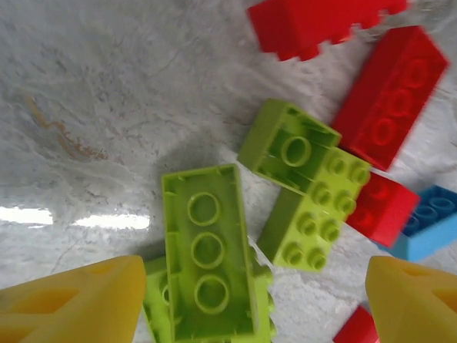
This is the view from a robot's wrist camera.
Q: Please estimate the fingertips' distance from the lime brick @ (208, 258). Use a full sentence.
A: From the fingertips, the distance to the lime brick @ (208, 258) comes to 31 mm.
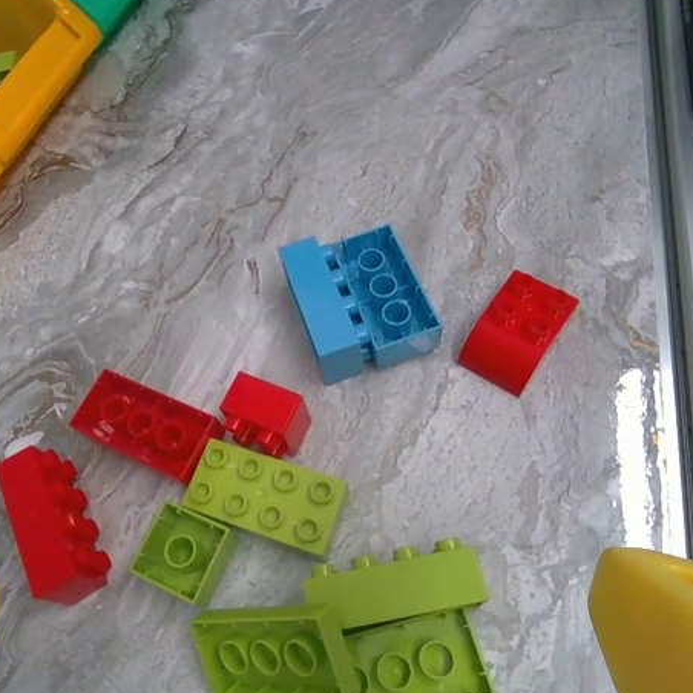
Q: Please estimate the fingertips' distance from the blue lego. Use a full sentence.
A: From the fingertips, the distance to the blue lego comes to 205 mm.
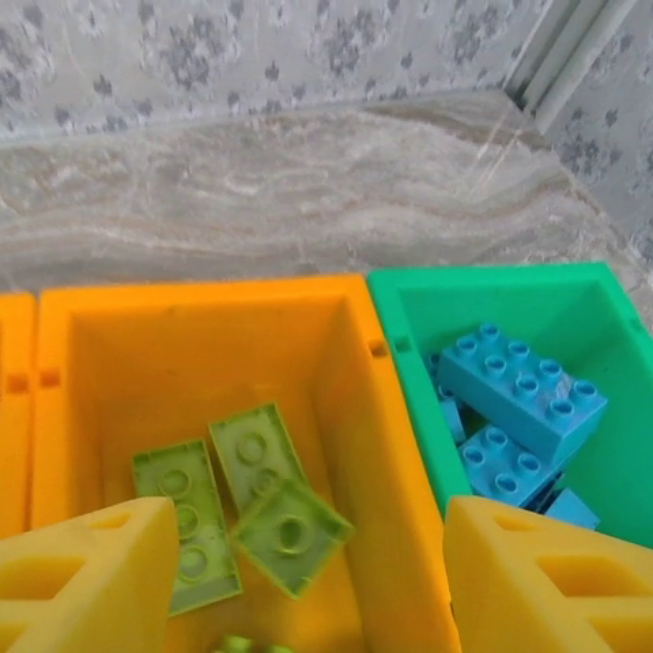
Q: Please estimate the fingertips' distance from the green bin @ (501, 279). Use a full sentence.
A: From the fingertips, the distance to the green bin @ (501, 279) comes to 167 mm.
